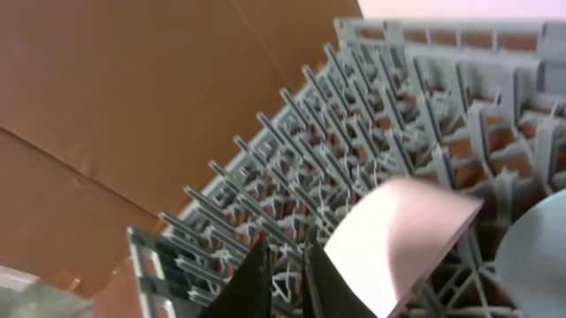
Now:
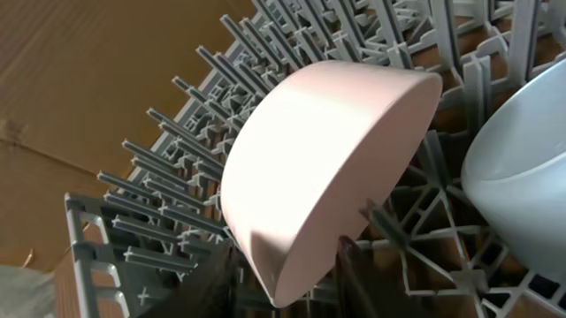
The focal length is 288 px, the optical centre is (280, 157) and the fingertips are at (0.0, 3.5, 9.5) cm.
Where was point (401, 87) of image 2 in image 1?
[462, 213]
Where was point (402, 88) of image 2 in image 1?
[464, 214]
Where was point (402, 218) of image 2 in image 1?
[438, 291]
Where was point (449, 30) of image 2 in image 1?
[482, 135]
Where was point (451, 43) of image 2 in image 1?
[483, 145]
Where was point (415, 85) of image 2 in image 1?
[472, 211]
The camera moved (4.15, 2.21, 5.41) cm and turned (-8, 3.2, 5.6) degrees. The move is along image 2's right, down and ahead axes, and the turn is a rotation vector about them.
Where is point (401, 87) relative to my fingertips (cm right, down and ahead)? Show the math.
Match in image 1: (462, 213)
Lens distortion: small
With the camera's turn undone = (462, 213) rotated by (8, -3.2, -5.6) degrees = (441, 155)
Disparity in y = 155 - 87 = 68 px
Pixels from centre = 155 - 157 = -2 px
Depth = (focal length * move down - pixels from centre * move ahead) / disparity = (288 * 2.21 - (-2) * 5.41) / 68 = (636.48 - (-10.82)) / 68 = 647.3 / 68 = 9.5 cm
Right of the camera = (x - centre x) * depth / focal length = (401 - 280) * 9.5 / 288 = 4.0 cm
Down from the camera = (y - centre y) * depth / focal length = (87 - 157) * 9.5 / 288 = -2.3 cm
Offset = (right, down, depth) - fingertips = (4.0, -2.3, 9.5) - (0.0, 3.5, 9.5) = (4.0, -5.8, 0.0) cm
Is that point where the fingertips would close? no
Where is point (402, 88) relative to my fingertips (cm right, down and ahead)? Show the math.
Match in image 1: (464, 214)
Lens distortion: small
With the camera's turn undone = (464, 214) rotated by (8, -3.2, -5.6) degrees = (442, 155)
Disparity in y = 155 - 88 = 67 px
Pixels from centre = 155 - 157 = -2 px
Depth = (focal length * move down - pixels from centre * move ahead) / disparity = (288 * 2.21 - (-2) * 5.41) / 67 = (636.48 - (-10.82)) / 67 = 647.3 / 67 = 9.7 cm
Right of the camera = (x - centre x) * depth / focal length = (402 - 280) * 9.7 / 288 = 4.1 cm
Down from the camera = (y - centre y) * depth / focal length = (88 - 157) * 9.7 / 288 = -2.3 cm
Offset = (right, down, depth) - fingertips = (4.1, -2.3, 9.7) - (0.0, 3.5, 9.5) = (4.1, -5.8, 0.2) cm
Is that point where the fingertips would close? no
